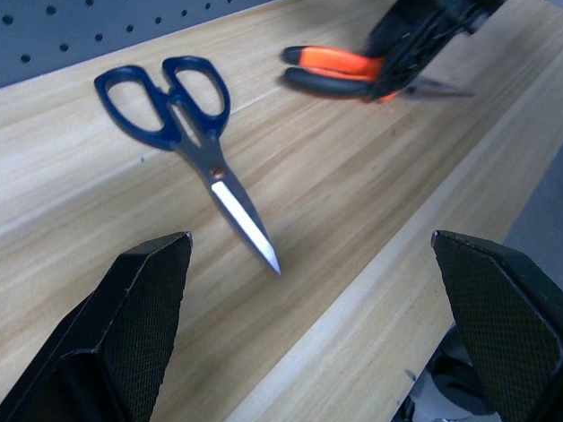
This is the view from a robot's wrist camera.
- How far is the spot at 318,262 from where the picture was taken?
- Close to 19.5cm.
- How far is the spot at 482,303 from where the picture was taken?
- Close to 7.9cm.
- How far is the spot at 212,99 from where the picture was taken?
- Close to 24.7cm.
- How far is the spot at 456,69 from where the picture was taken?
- Close to 33.4cm.
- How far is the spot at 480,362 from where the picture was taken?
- Close to 7.9cm.
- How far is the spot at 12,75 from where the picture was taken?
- Close to 21.6cm.
